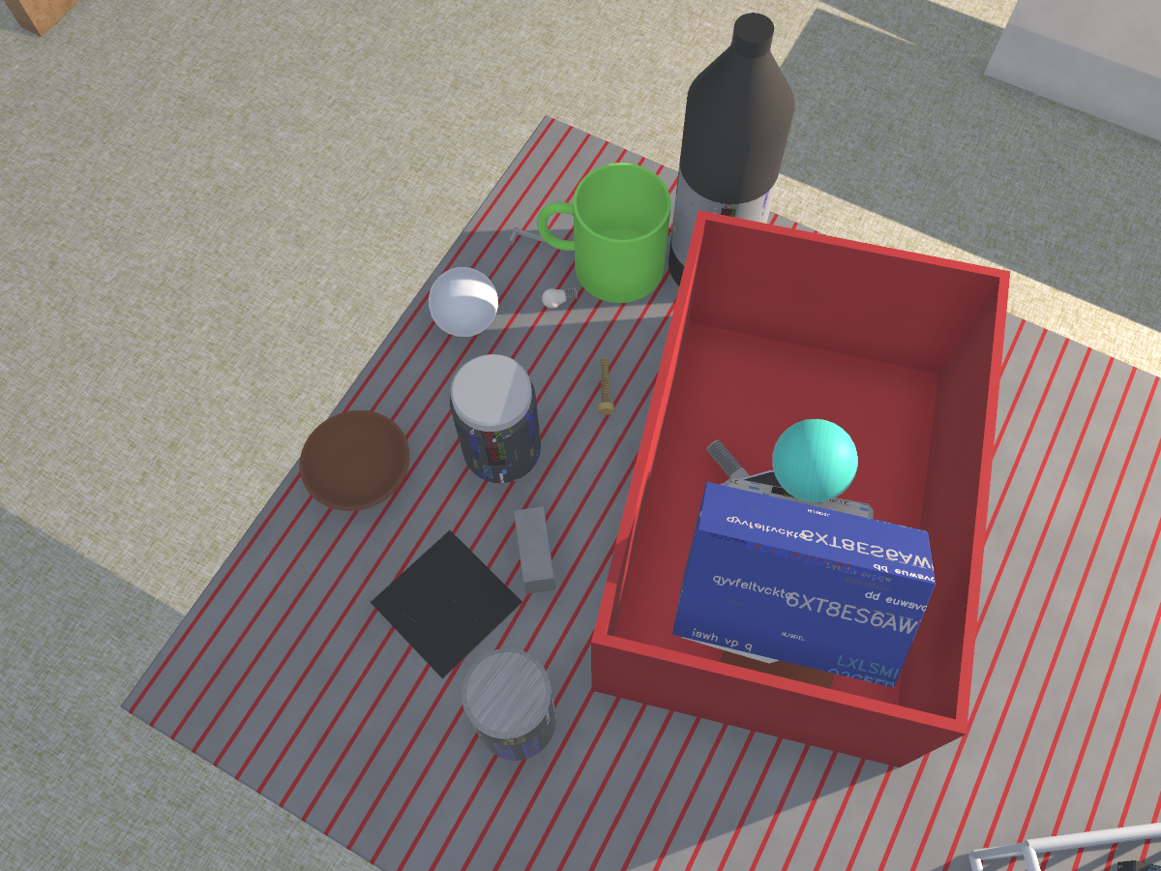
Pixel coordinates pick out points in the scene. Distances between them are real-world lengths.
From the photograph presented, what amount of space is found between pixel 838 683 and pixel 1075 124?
1503 millimetres

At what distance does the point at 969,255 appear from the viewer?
6.045 ft

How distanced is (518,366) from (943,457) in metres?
0.38

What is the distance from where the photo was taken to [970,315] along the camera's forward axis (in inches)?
36.12

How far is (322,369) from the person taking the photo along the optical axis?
1.76 metres

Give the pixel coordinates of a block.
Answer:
(534, 550)

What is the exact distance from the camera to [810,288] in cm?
94.0

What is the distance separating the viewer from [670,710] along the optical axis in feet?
2.90

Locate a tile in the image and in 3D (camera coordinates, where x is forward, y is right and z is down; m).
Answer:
(446, 603), at (0.923, -0.117, 0.147)

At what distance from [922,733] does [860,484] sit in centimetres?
28.1

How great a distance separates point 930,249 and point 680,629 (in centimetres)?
128.0

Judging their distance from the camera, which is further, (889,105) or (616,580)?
(889,105)

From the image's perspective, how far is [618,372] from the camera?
1.02m

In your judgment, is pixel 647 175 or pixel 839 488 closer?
pixel 839 488

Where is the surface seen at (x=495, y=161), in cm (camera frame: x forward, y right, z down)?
(193.9, -15.6, -50.4)

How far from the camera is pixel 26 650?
1567mm

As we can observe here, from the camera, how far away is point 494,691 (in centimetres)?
77.3

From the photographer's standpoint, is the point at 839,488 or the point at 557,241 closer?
the point at 839,488

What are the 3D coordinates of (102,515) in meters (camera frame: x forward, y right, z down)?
(1.656, -0.751, 0.125)
